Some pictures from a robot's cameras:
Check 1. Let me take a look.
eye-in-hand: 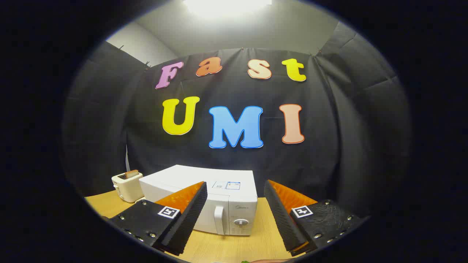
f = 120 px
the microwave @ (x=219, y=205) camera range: 0.257 m
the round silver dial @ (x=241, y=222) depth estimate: 0.246 m
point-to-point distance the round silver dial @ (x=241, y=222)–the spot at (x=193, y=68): 1.140 m
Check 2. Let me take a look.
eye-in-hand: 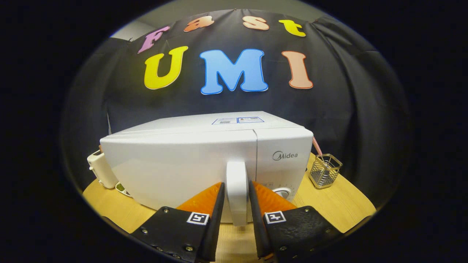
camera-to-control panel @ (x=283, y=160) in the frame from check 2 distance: 0.133 m
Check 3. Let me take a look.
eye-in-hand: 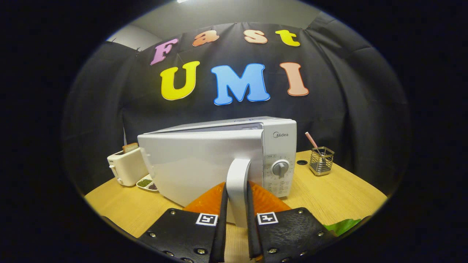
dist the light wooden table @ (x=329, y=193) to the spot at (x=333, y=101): 0.664 m
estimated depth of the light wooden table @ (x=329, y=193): 0.235 m
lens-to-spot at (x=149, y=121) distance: 0.697 m
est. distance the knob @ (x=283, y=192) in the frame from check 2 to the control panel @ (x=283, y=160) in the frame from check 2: 0.064 m
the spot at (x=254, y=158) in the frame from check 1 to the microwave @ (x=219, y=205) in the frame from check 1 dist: 0.464 m
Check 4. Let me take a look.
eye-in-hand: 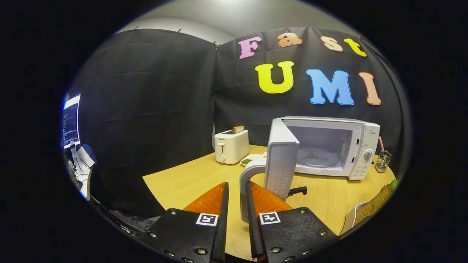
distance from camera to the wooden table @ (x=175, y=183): 0.404 m
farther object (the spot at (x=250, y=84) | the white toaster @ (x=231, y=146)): the spot at (x=250, y=84)
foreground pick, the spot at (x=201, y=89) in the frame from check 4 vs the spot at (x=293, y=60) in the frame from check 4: the spot at (x=293, y=60) in the frame from check 4
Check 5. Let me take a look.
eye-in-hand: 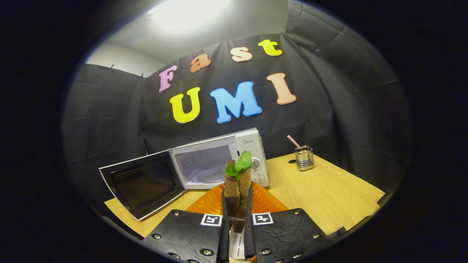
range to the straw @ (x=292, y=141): 0.531 m
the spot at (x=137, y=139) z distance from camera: 0.894 m
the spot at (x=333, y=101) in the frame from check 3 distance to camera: 0.561 m
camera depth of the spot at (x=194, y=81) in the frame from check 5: 0.895 m
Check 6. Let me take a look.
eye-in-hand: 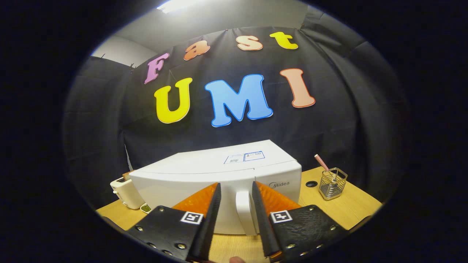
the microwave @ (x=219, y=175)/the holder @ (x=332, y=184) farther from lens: the holder
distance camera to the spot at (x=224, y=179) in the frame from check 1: 0.412 m
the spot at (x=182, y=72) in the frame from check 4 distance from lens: 0.805 m
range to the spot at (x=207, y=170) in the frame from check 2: 0.133 m
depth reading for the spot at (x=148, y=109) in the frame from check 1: 0.782 m
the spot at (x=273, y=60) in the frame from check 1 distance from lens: 0.743 m
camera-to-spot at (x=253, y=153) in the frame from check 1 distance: 0.697 m
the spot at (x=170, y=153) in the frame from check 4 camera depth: 0.848 m
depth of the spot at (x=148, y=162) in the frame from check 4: 0.702 m
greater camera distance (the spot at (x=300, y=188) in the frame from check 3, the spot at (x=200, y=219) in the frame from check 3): the spot at (x=300, y=188) in the frame from check 3
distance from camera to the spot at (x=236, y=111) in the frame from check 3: 0.670 m
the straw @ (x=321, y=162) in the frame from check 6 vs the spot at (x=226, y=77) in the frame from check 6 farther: the spot at (x=226, y=77) in the frame from check 6
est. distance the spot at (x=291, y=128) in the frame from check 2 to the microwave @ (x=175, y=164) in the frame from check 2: 0.155 m
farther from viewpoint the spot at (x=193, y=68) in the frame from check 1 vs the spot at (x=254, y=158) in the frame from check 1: the spot at (x=193, y=68) in the frame from check 1
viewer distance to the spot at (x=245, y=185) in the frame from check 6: 0.162 m
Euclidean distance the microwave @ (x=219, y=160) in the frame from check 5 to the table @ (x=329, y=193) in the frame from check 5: 0.584 m
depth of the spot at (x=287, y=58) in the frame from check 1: 0.735 m
